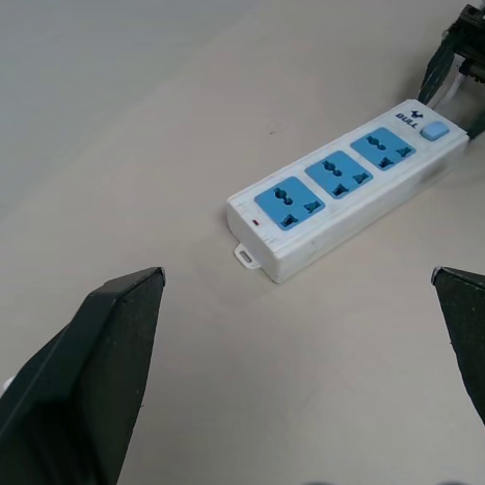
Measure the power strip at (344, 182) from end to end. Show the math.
Real span ~ 17.6 cm
Opposite edges: (235, 253), (444, 117)
Span in pixels = sqrt((444 - 235)**2 + (253 - 117)**2) = 249 px
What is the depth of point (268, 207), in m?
0.25
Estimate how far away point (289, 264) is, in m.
0.24
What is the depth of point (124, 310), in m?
0.08
